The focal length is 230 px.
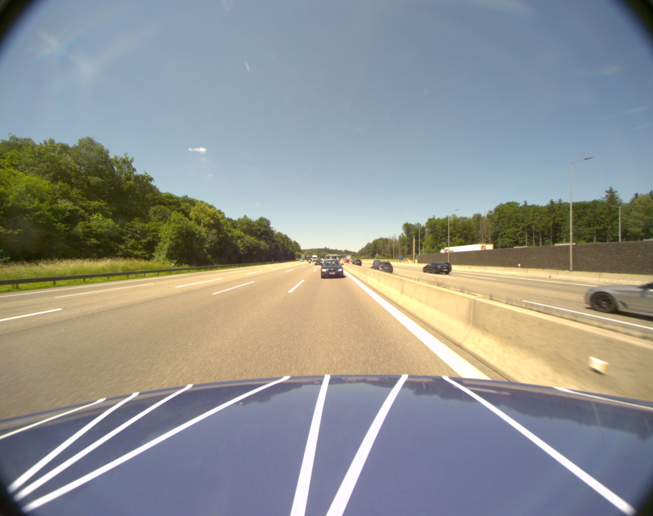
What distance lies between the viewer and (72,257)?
2903 cm

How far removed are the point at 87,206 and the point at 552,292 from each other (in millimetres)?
58348

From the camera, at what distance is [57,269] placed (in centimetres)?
1979

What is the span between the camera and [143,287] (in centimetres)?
1558

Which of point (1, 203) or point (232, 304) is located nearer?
point (232, 304)

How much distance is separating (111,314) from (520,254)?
42.3 meters

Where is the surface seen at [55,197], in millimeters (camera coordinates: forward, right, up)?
(31597, -37539, 8631)

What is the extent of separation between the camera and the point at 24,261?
2500 centimetres

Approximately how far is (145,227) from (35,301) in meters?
41.7

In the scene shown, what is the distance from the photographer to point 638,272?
19898 millimetres

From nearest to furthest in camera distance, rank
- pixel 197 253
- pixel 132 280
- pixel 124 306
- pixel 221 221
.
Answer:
pixel 124 306, pixel 132 280, pixel 197 253, pixel 221 221

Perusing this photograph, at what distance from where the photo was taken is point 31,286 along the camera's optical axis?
16.7 m

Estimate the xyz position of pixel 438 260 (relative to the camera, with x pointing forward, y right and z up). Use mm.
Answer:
(56344, 27272, 110)

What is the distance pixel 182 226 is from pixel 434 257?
55612mm

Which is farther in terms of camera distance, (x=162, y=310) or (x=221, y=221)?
(x=221, y=221)

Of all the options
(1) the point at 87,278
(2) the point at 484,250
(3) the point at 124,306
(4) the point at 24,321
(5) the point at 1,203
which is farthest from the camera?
(2) the point at 484,250

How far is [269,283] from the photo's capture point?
1565cm

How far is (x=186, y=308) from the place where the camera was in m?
8.18

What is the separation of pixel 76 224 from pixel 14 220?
1251 cm

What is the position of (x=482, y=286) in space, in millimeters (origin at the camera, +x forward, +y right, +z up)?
(15492, 10441, -1776)

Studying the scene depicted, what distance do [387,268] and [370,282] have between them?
34.7 ft

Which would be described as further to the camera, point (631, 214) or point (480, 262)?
point (631, 214)

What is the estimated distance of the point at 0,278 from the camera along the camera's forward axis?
16169 mm
